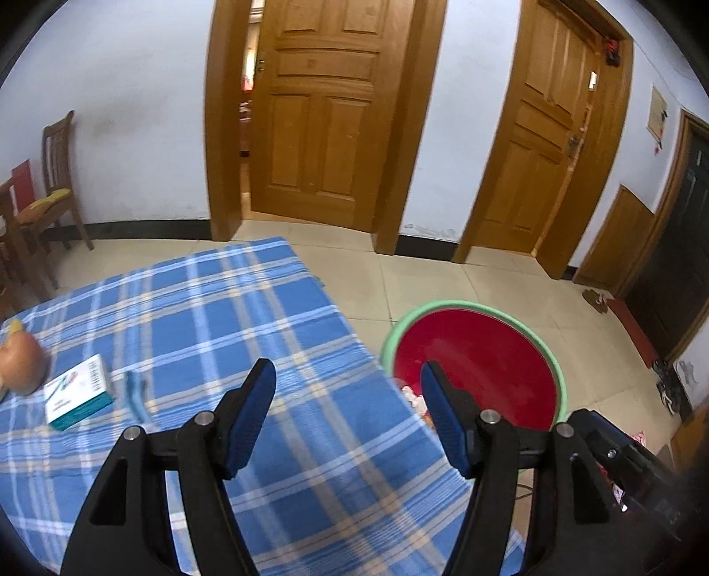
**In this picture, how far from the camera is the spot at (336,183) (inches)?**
56.1 in

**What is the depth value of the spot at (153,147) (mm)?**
939 mm

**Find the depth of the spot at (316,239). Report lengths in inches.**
57.5 in

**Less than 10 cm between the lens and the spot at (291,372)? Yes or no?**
no

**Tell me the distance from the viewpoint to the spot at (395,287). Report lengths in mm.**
1253 mm

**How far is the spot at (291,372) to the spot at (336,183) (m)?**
1.372 m

